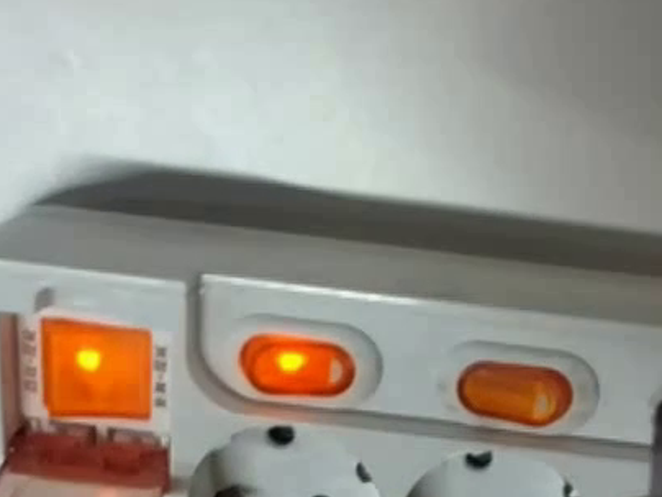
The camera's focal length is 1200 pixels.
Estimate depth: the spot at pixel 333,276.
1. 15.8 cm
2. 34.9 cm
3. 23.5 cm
3
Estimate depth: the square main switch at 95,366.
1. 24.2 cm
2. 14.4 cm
1
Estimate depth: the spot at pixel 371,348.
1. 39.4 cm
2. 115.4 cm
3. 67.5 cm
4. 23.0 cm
4
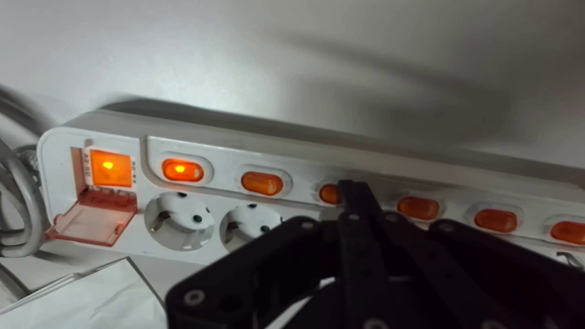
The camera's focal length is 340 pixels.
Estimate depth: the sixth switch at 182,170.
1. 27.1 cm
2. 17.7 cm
2
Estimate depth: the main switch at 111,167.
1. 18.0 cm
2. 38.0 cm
1
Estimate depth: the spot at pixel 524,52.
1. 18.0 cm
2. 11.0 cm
1
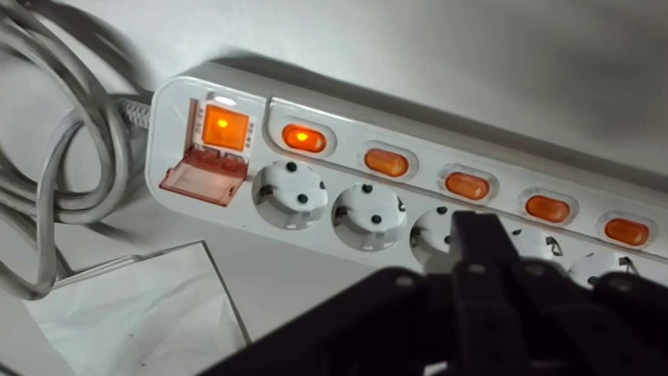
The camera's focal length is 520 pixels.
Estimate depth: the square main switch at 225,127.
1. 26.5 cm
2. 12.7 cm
1
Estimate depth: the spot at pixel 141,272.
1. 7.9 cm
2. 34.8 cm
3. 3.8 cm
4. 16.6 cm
2
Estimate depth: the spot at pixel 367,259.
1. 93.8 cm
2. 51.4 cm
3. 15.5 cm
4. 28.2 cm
4
